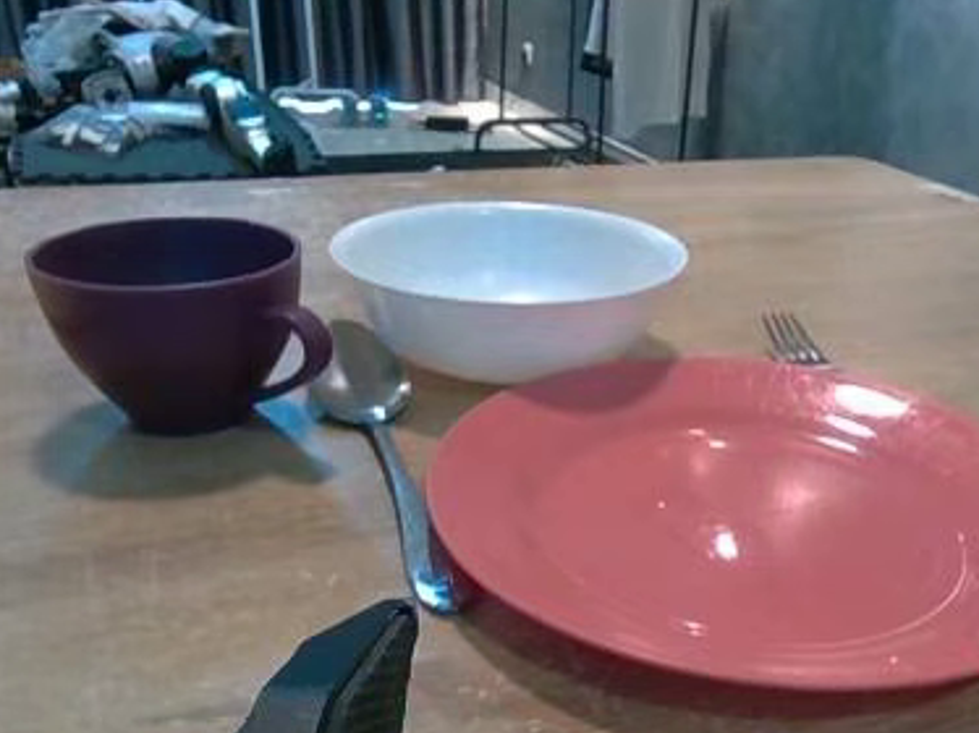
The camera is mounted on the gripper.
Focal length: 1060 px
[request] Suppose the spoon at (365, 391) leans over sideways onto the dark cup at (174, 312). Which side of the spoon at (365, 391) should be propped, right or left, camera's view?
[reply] Left.
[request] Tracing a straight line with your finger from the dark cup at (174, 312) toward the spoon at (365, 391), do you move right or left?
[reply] Right.
